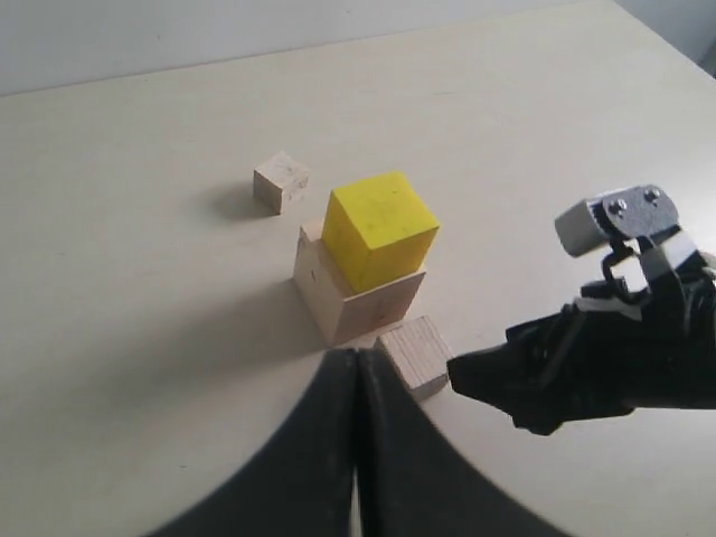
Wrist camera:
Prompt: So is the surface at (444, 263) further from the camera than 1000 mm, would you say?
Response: No.

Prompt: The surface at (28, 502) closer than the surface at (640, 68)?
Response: Yes.

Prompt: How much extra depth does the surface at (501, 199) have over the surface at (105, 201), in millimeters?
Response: Around 95 mm.

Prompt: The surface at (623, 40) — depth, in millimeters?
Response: Around 903 mm.

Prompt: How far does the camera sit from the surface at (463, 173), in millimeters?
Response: Around 644 mm.

